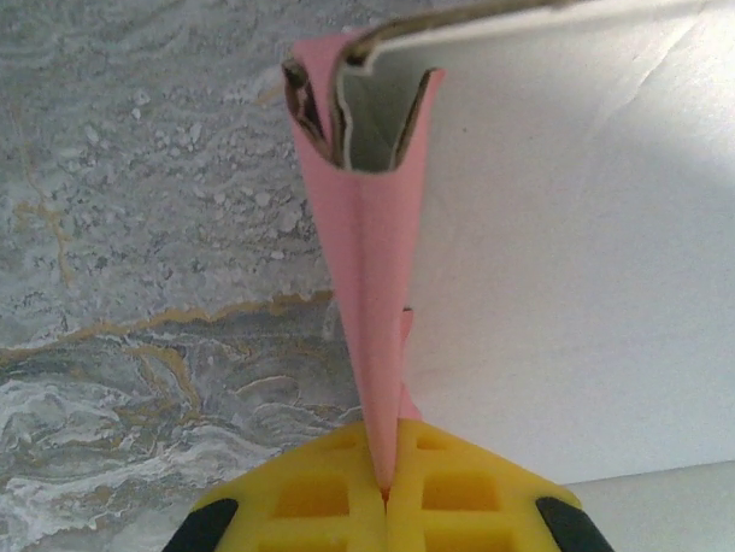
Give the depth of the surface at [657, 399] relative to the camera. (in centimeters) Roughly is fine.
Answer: around 12 cm
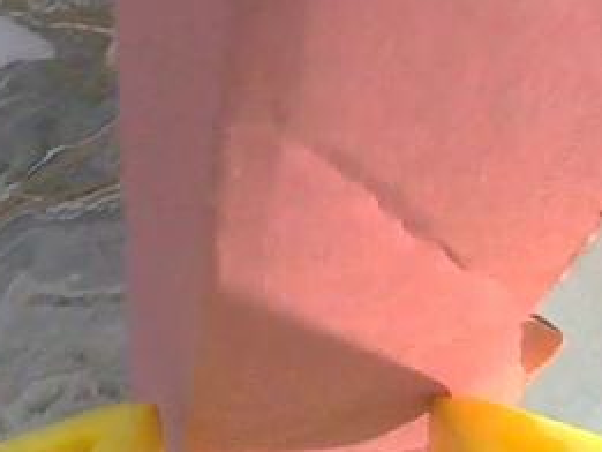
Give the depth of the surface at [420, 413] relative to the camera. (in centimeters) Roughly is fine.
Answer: around 9 cm
